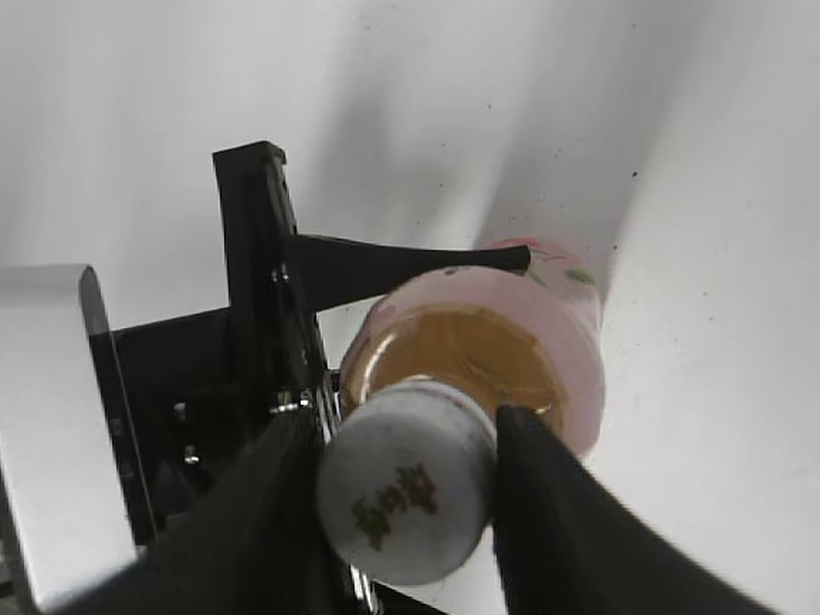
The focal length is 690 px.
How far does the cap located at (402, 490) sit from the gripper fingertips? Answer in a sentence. From the fingertips, the distance to the cap located at (402, 490) comes to 0.016 meters.
